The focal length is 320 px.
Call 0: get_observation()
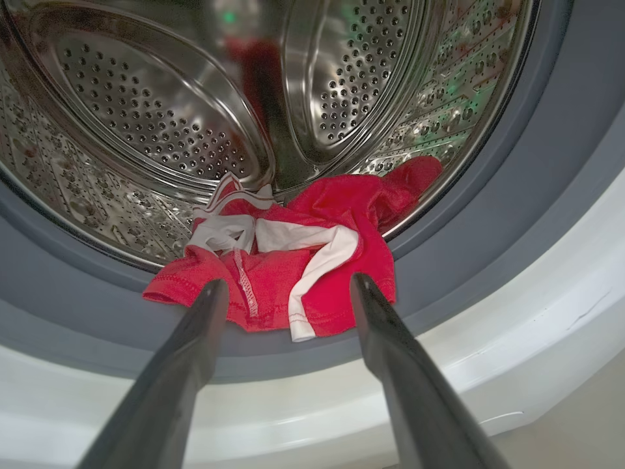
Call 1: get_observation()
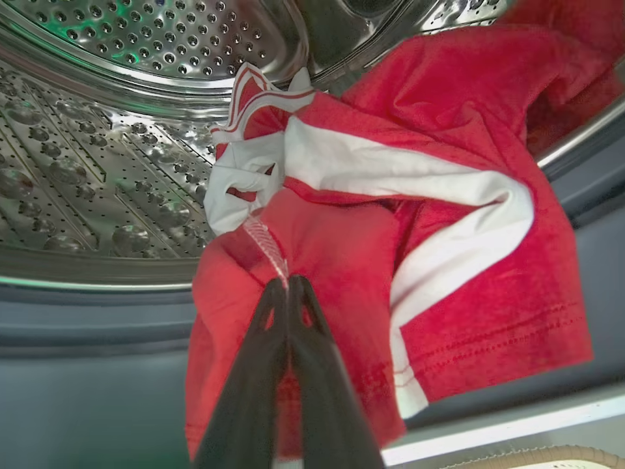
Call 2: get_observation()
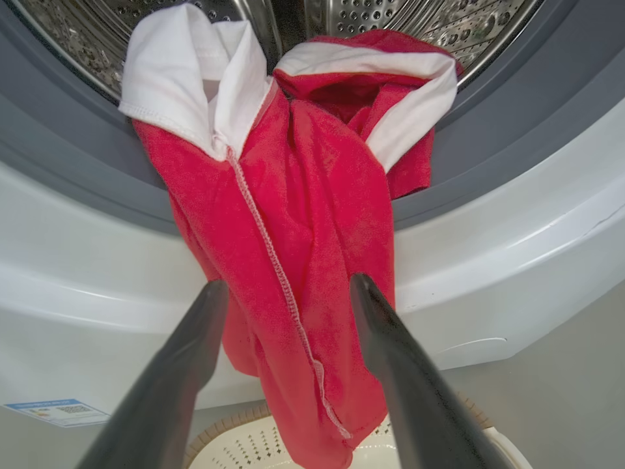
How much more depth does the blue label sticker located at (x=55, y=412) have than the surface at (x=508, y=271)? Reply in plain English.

Behind the surface at (x=508, y=271), at a greater camera distance, sits the blue label sticker located at (x=55, y=412), by 1.7 inches.

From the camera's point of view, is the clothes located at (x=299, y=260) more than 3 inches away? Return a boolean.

True

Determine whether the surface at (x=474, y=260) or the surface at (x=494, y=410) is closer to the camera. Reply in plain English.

The surface at (x=474, y=260) and the surface at (x=494, y=410) differ in depth, and the closer of them is the surface at (x=474, y=260).

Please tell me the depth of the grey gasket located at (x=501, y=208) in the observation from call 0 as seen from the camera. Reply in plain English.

The range from the camera to the grey gasket located at (x=501, y=208) in the observation from call 0 is 7.2 inches.

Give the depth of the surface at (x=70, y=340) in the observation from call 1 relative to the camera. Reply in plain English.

In camera coordinates, the surface at (x=70, y=340) in the observation from call 1 has a depth of 4.6 inches.

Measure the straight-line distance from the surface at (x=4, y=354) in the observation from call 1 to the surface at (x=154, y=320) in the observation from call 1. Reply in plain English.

The segment joining the surface at (x=4, y=354) in the observation from call 1 and the surface at (x=154, y=320) in the observation from call 1 has a length of 2.1 inches.

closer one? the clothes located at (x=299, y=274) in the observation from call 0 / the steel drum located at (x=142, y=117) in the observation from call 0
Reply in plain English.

Weighing the clothes located at (x=299, y=274) in the observation from call 0 against the steel drum located at (x=142, y=117) in the observation from call 0 for camera distance, the nearer is the clothes.

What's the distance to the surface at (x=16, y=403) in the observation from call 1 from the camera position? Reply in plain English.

The depth of the surface at (x=16, y=403) in the observation from call 1 is 3.8 inches.

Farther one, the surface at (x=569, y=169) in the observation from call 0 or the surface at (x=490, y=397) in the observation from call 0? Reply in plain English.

As for the surface at (x=569, y=169) in the observation from call 0 and the surface at (x=490, y=397) in the observation from call 0, the farther away is the surface at (x=490, y=397) in the observation from call 0.

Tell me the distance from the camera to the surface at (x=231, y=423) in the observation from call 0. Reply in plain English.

The surface at (x=231, y=423) in the observation from call 0 lies at roughly 8.9 inches from the camera.

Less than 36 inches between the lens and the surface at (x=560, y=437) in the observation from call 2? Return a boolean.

True

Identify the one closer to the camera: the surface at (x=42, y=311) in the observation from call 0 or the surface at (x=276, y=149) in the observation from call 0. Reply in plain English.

Of the surface at (x=42, y=311) in the observation from call 0 and the surface at (x=276, y=149) in the observation from call 0, the shallower in depth is the surface at (x=42, y=311) in the observation from call 0.

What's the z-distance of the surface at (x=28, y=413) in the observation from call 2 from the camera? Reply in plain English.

The image puts the surface at (x=28, y=413) in the observation from call 2 at a depth of 10.7 inches.

